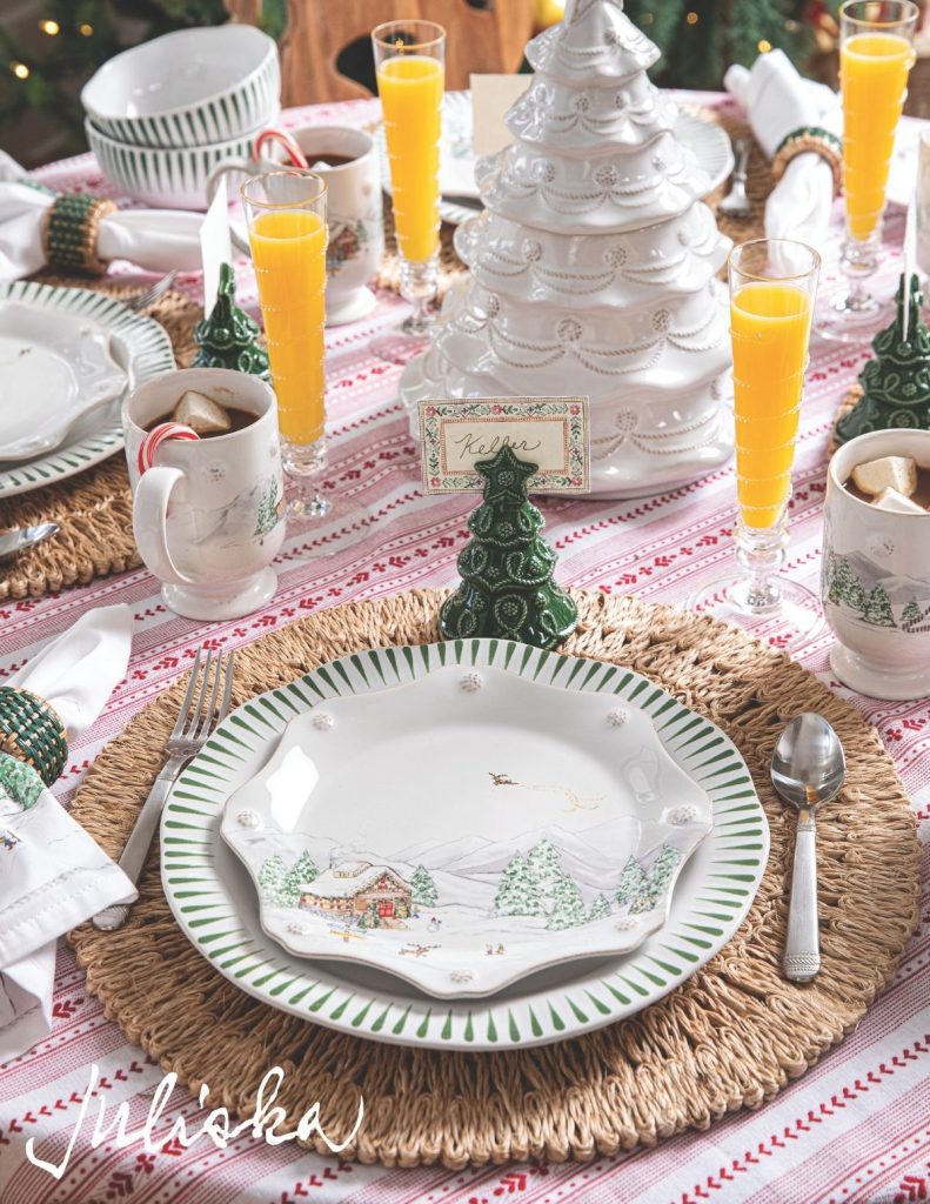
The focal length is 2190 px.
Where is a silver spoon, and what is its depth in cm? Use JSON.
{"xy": [805, 793], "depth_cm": 102.3}
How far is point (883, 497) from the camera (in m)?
1.082
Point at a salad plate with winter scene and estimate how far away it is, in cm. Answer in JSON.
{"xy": [472, 814], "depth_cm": 101.6}
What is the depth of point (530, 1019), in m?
0.900
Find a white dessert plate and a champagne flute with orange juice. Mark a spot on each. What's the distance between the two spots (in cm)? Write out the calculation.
White dessert plate: pixel (396, 1002), depth ≈ 91.5 cm
Champagne flute with orange juice: pixel (768, 434), depth ≈ 116.6 cm
Gap in the image plane ≈ 31.8 cm
Depth gap = 116.6 − 91.5 = 25.1 cm
Distance = √(gap in the image plane² + depth gap²) = √(31.8² + 25.1²) = 40.5 cm
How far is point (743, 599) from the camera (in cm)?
119.6
